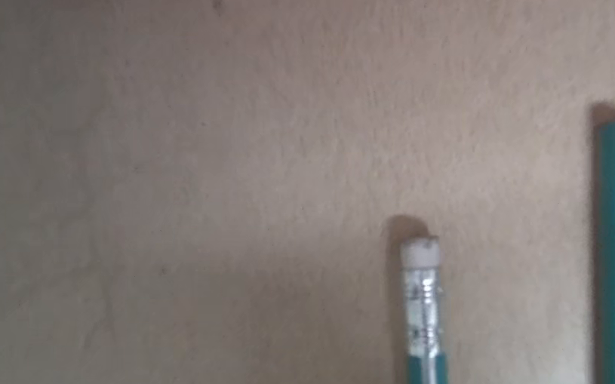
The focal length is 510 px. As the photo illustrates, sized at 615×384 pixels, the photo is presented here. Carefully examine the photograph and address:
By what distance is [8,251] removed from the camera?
102mm

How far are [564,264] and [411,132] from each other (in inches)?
1.35

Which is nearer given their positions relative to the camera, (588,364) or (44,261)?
(588,364)

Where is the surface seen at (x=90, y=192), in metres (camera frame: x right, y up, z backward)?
(-0.037, -0.001, -0.099)

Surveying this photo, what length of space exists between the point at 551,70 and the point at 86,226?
3.37 inches

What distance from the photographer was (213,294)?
0.309 feet

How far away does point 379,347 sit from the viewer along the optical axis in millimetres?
88

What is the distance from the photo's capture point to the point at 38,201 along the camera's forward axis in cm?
10.1

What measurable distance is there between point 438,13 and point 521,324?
0.171ft

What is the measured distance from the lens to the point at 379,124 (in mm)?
89

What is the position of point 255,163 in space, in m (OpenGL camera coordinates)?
(-0.008, 0.004, -0.093)

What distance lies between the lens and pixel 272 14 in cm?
9.3

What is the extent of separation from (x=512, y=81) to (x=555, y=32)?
0.010 metres

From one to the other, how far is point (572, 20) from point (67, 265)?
0.319ft

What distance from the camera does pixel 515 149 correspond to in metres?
0.084

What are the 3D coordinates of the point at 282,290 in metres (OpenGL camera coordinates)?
(-0.004, -0.017, -0.092)

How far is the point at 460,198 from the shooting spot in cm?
8.6

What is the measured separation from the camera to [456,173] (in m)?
0.086
